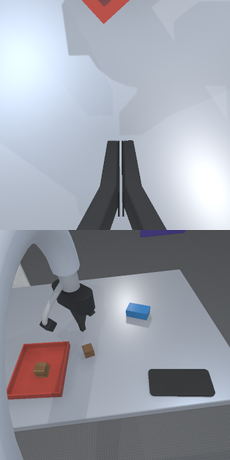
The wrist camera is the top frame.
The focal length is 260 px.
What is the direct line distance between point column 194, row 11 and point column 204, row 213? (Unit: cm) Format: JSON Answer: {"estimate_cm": 14.0}
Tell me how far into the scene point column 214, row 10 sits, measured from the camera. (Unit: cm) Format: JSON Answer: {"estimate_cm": 10.2}
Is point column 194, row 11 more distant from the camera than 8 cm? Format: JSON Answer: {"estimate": true}
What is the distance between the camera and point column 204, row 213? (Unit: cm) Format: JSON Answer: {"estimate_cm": 18.3}
